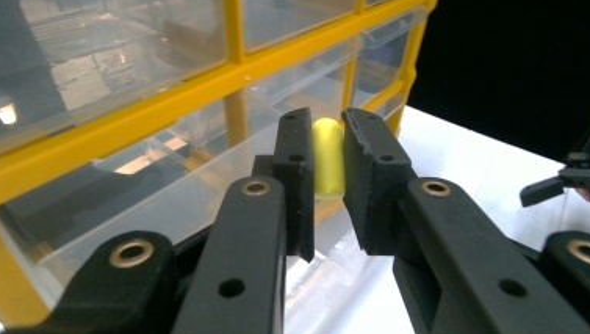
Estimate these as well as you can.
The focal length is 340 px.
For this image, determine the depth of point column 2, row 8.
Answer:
110 millimeters.
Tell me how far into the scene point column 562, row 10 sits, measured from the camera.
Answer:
883 millimeters.
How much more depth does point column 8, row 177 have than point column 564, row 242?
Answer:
53 millimeters.
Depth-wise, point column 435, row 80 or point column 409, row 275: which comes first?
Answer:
Point column 409, row 275.
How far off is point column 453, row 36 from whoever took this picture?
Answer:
1095 millimeters.
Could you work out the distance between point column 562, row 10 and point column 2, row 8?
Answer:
1178 millimeters.
